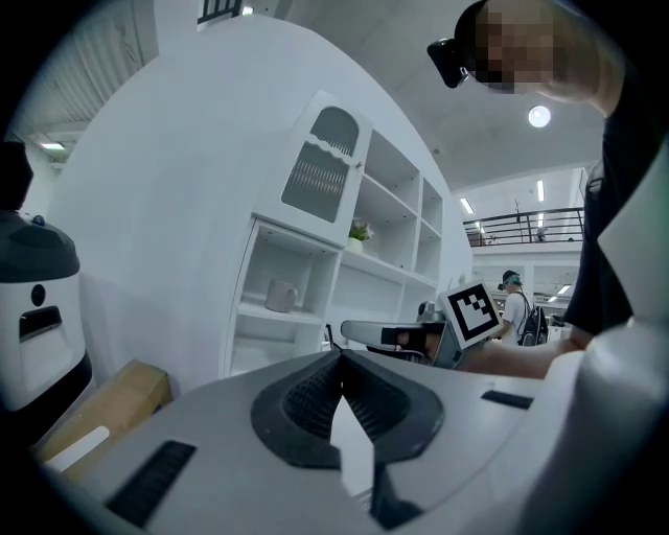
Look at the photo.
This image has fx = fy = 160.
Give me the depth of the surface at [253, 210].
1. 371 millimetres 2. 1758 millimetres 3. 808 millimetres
1.
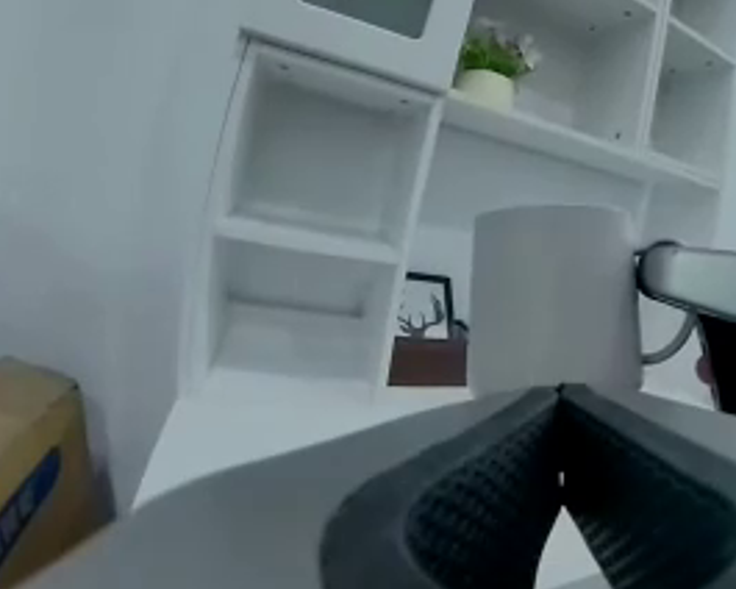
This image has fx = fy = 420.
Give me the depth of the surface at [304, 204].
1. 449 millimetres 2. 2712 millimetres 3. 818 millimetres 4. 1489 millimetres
3.
